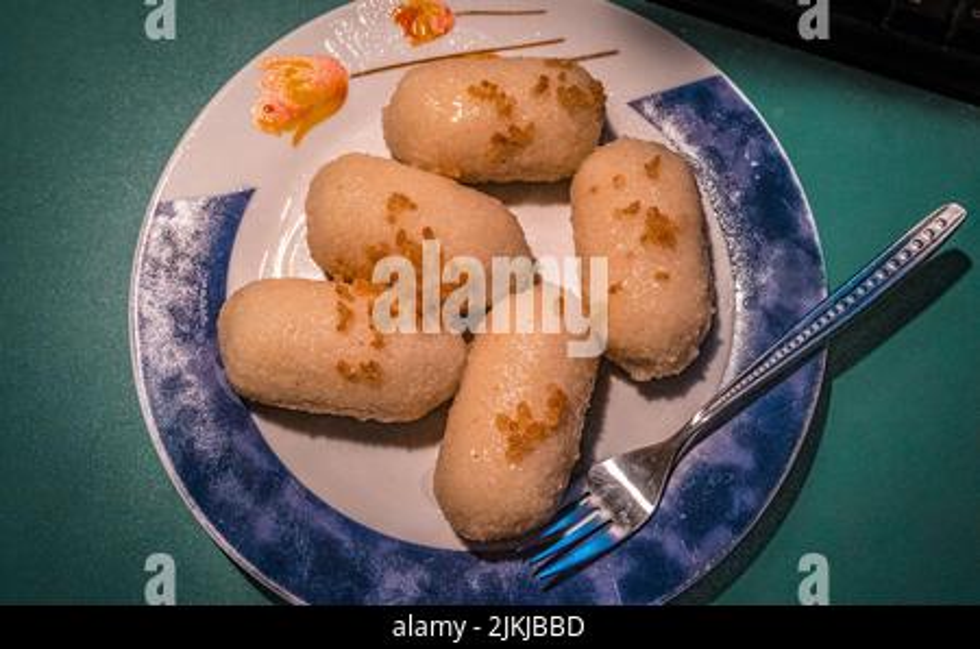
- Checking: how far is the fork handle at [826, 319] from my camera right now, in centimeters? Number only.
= 54.3
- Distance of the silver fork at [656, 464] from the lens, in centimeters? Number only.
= 53.3
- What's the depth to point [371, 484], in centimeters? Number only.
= 53.5
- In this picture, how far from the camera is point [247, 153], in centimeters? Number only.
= 55.8
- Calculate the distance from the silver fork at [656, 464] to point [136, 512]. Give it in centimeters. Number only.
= 17.7
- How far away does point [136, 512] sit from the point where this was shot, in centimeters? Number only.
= 54.6
